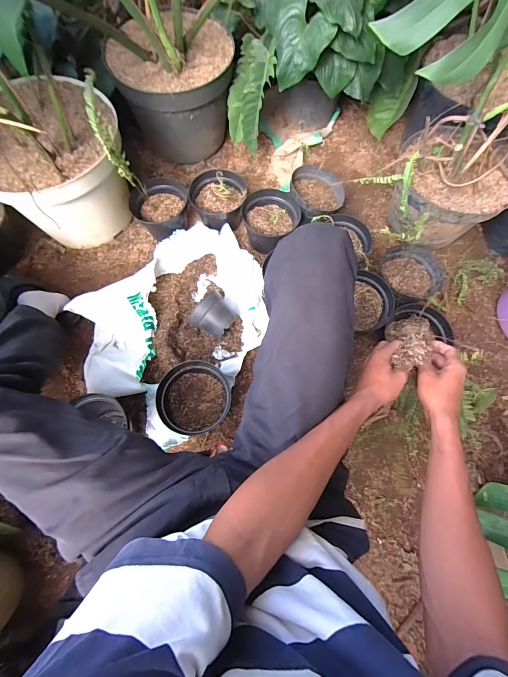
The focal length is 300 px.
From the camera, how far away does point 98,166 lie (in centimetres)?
72.6

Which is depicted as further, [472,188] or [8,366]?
[472,188]

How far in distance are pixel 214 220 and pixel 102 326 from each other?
45.0 centimetres

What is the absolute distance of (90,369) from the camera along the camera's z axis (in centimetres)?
77.3

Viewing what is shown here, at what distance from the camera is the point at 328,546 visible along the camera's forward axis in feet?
1.169

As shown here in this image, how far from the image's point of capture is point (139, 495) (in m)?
0.420

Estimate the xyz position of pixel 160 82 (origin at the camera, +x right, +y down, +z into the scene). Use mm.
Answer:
(-249, -681, 812)

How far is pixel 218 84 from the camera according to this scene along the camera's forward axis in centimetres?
85.5

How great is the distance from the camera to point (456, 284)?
0.920 meters

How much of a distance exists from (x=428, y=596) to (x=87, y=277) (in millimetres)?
1024

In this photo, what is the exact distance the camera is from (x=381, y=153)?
3.652 feet

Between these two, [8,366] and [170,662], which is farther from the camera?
[8,366]

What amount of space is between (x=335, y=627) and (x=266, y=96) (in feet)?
4.744

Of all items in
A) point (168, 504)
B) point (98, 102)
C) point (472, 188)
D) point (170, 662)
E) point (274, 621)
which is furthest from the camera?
point (472, 188)

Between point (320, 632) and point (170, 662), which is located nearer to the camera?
point (170, 662)

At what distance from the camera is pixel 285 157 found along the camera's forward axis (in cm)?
107.0

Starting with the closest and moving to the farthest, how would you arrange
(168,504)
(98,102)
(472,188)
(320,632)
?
(320,632) → (168,504) → (98,102) → (472,188)

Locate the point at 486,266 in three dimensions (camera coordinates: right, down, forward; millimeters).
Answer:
(715, -221, 939)

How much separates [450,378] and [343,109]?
117.9cm

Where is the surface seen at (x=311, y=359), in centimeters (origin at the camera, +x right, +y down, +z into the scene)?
(7.7, 2.7, 40.7)

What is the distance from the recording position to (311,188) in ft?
2.986

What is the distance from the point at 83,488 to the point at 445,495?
46.5 cm

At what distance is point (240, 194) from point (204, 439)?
717 millimetres
